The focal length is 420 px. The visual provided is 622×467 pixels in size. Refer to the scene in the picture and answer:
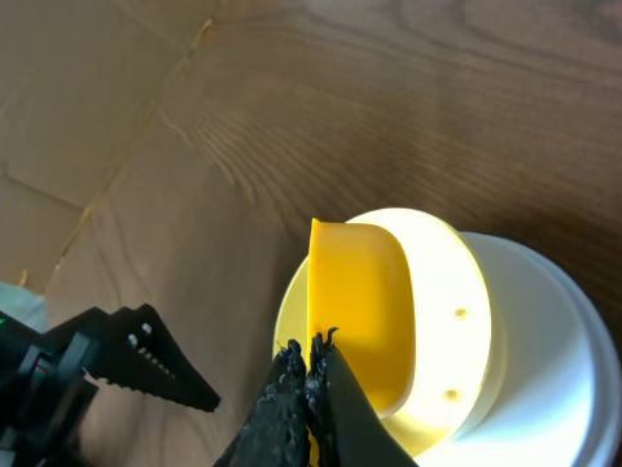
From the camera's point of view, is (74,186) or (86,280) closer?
(86,280)

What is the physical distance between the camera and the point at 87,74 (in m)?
0.750

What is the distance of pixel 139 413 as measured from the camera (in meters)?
0.442

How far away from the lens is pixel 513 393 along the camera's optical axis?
182 millimetres

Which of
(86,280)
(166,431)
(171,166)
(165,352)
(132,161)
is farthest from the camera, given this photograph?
(132,161)

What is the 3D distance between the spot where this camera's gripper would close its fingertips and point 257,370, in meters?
0.268

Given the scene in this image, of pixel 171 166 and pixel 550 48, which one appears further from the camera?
pixel 171 166

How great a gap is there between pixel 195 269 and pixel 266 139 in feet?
0.563

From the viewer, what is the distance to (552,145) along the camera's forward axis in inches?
10.16

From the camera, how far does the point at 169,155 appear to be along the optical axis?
26.80 inches

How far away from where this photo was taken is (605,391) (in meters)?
0.172

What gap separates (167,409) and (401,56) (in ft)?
1.331

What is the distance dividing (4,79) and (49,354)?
0.705 meters

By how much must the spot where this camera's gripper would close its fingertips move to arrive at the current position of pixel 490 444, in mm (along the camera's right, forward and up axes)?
(80, 86, -55)

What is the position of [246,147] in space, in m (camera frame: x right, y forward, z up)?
(-0.079, 0.513, 0.106)

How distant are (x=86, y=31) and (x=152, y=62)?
0.395 feet

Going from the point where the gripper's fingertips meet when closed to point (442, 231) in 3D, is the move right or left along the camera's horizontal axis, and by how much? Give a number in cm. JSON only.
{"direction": "right", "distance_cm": 6.2}

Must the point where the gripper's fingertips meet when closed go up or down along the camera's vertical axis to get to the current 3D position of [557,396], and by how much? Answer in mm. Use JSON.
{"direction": "down", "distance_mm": 31}

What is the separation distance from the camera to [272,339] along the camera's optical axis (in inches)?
13.81

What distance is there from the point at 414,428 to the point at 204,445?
257 millimetres

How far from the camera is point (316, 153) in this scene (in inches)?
16.23

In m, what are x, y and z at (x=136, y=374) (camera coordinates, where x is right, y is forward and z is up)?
(-0.092, 0.219, -0.074)

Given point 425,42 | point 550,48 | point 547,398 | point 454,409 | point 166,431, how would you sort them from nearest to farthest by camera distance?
point 454,409
point 547,398
point 550,48
point 425,42
point 166,431

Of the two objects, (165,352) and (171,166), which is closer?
(165,352)

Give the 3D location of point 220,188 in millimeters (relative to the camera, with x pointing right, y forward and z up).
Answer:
(-111, 515, 55)

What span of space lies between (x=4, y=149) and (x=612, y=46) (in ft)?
2.906

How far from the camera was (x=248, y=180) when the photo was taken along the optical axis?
47.9cm
